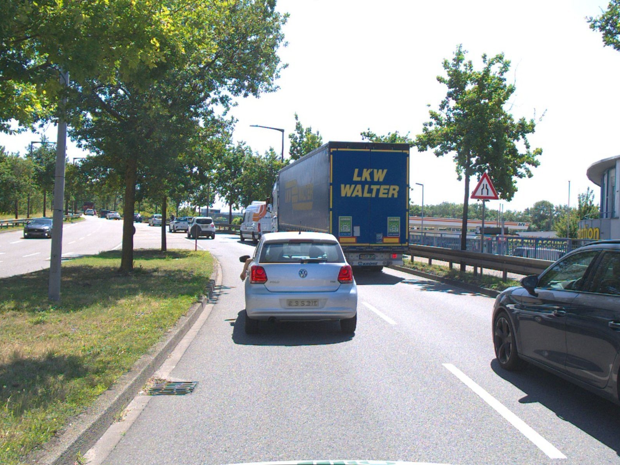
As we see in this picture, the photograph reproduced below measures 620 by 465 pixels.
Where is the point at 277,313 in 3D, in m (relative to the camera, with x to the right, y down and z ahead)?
(-0.45, 1.06, 8.61)

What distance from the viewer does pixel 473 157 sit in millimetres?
20710

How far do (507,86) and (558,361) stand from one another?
14598mm

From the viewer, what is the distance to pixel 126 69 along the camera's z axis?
7186 mm

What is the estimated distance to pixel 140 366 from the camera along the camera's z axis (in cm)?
627

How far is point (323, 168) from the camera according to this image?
19.9 meters

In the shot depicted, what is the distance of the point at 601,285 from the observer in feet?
17.2

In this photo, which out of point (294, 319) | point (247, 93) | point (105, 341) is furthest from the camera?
point (247, 93)

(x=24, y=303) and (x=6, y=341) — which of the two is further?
(x=24, y=303)

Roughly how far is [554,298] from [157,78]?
5.22 meters

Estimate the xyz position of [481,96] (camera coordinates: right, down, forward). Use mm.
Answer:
(5170, -3895, 18757)

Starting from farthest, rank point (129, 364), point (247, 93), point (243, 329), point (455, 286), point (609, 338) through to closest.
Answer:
1. point (247, 93)
2. point (455, 286)
3. point (243, 329)
4. point (129, 364)
5. point (609, 338)

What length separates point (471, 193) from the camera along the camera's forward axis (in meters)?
17.2

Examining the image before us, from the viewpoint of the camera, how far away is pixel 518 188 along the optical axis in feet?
67.8

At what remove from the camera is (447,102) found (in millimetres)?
19913

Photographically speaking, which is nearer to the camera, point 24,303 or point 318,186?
point 24,303

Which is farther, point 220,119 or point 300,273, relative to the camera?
point 220,119

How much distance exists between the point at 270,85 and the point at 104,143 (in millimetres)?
4962

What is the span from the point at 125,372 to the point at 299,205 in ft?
64.5

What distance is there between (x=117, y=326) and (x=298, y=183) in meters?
17.2

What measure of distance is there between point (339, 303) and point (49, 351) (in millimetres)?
3750

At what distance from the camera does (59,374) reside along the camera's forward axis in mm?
5868

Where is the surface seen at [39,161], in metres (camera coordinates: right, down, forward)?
(-30.87, -7.79, 71.45)
